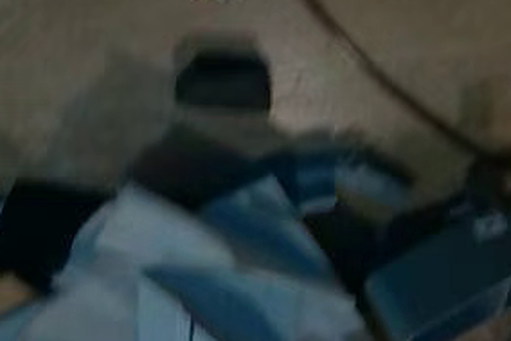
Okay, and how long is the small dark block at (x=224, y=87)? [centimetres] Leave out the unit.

3

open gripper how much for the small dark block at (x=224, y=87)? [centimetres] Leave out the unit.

2

